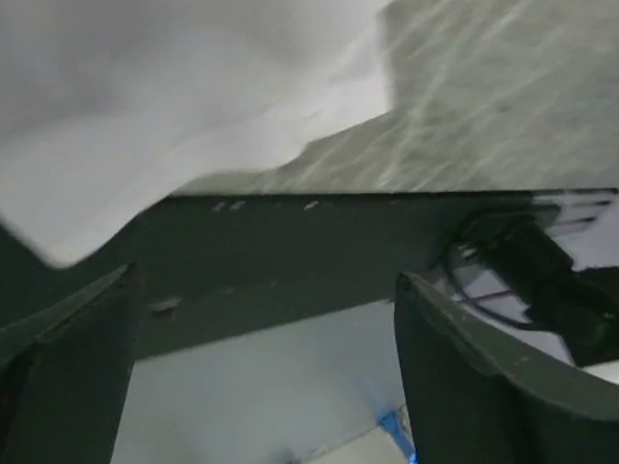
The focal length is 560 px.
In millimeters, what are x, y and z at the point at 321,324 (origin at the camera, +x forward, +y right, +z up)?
(457, 9, -74)

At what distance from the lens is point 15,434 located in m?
0.080

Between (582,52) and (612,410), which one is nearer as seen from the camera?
(612,410)

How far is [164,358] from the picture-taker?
34.4cm

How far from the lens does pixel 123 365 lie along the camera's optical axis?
0.130 metres

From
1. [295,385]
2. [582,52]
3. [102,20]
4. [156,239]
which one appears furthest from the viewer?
[295,385]

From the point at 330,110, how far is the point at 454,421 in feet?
0.604

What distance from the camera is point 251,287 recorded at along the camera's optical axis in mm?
334

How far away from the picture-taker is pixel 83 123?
185mm

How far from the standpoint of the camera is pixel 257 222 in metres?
0.289

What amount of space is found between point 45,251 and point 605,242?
2.428 feet

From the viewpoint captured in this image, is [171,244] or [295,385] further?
[295,385]

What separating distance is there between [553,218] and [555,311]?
16.2 centimetres

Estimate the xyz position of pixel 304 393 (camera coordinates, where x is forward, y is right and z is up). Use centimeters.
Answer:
(57.2, -0.6, -16.3)

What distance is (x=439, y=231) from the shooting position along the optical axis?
17.70 inches

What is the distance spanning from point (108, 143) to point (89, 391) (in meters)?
0.113

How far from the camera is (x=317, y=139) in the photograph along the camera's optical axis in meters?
0.269

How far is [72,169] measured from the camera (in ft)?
0.645

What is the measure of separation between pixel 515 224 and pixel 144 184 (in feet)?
1.262

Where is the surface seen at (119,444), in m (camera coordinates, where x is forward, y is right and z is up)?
(0.402, -0.137, -0.153)

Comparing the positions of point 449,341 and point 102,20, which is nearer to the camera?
point 449,341

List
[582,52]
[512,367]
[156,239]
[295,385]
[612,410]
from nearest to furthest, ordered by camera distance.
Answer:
[612,410] < [512,367] < [156,239] < [582,52] < [295,385]

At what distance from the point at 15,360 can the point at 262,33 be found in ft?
0.498
